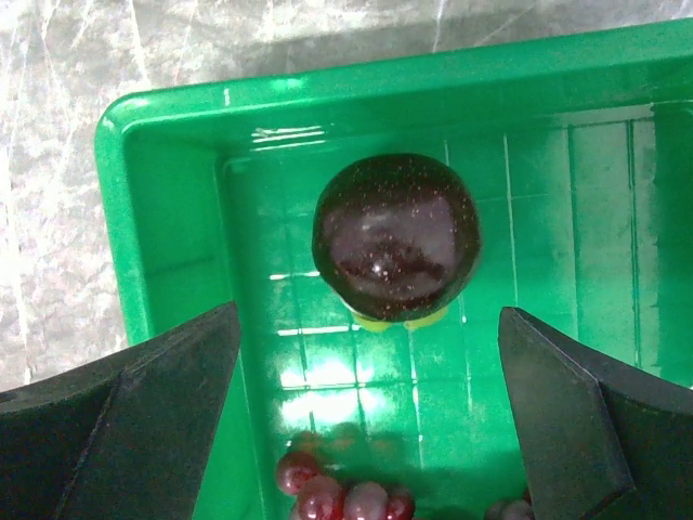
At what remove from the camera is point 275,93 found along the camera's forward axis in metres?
0.155

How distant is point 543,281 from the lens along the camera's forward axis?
20.6cm

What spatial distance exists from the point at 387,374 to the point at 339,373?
23 mm

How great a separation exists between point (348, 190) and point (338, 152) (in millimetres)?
57

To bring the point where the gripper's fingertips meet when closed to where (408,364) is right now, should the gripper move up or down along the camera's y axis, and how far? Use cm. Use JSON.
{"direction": "down", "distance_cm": 3.2}

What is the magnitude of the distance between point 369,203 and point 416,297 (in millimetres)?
36

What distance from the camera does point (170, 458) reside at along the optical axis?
0.350 feet

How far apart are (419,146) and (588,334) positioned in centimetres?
11.5

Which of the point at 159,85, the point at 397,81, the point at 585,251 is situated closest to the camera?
the point at 397,81

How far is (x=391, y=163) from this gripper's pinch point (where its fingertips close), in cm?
5.6

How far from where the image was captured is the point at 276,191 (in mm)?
222

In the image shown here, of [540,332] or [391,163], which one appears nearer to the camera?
[540,332]

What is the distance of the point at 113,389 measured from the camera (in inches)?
3.40

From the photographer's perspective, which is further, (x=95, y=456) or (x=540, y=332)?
(x=540, y=332)

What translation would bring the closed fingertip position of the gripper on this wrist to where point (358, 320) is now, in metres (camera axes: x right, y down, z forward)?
(-0.001, 0.010, 0.074)

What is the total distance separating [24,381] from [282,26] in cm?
22.8

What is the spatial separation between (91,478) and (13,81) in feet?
0.774

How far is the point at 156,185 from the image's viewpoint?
18.3 centimetres

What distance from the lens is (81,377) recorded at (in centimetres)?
9.3

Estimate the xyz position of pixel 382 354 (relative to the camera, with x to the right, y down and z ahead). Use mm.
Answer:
(18, 45, 224)

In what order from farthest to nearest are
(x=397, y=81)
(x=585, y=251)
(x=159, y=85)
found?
(x=159, y=85), (x=585, y=251), (x=397, y=81)

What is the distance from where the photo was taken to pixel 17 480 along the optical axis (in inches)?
2.55

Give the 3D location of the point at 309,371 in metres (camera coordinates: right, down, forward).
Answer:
(-0.018, 0.054, 0.232)

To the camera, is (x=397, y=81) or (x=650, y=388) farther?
(x=397, y=81)

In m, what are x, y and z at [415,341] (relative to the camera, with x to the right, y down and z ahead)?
(0.033, 0.039, 0.220)

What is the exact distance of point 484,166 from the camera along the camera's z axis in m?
0.203

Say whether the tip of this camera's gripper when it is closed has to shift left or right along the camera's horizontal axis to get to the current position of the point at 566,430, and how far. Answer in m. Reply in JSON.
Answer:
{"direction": "right", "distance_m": 0.037}
